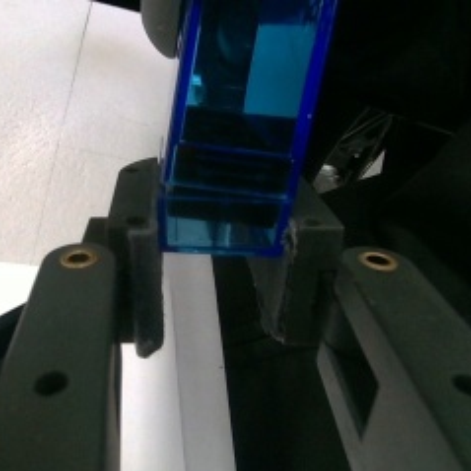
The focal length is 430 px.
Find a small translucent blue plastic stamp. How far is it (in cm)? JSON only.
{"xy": [253, 50], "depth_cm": 8.0}
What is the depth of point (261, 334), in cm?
25.7
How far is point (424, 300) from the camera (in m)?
0.069
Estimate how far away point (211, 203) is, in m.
0.093
